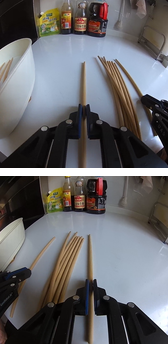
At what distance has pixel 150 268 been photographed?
139mm

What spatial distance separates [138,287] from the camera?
11.5cm

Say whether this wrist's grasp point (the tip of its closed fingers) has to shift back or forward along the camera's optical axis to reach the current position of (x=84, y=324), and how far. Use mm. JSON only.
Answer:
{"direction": "back", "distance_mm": 40}

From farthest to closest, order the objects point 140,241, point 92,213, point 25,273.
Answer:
point 92,213 → point 140,241 → point 25,273

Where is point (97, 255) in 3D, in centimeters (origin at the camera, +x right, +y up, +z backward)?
(2.8, 0.9, -16.9)

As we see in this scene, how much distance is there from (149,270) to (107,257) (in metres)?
0.109

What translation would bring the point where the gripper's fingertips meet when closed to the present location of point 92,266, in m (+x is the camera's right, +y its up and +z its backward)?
(0.004, 0.030, -0.021)

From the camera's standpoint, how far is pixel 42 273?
145 millimetres

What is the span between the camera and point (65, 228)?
0.255 m

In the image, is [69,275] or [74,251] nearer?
[69,275]

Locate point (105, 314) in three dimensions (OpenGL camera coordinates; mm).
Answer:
(20, -54, -63)

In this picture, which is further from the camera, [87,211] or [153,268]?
[87,211]

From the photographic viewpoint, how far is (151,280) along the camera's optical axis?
0.392 ft

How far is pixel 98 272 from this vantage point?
14.2 cm

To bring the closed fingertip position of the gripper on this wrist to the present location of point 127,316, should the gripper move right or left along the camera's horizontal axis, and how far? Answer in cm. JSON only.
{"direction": "right", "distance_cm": 2.8}

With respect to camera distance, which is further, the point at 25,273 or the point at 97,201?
the point at 97,201

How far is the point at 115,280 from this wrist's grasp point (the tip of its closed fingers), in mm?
45

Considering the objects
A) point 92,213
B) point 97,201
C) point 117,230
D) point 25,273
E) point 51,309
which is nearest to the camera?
point 51,309

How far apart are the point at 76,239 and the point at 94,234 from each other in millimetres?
55

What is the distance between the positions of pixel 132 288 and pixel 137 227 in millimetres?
284

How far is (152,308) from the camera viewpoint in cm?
8.3

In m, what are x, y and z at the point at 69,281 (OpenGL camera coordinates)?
(-0.025, -0.037, -0.134)

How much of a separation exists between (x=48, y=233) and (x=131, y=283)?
27.8 cm

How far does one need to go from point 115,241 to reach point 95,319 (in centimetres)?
19.0

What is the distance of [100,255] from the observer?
169 millimetres

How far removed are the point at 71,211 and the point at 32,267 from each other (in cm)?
39.1

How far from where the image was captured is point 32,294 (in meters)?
0.116
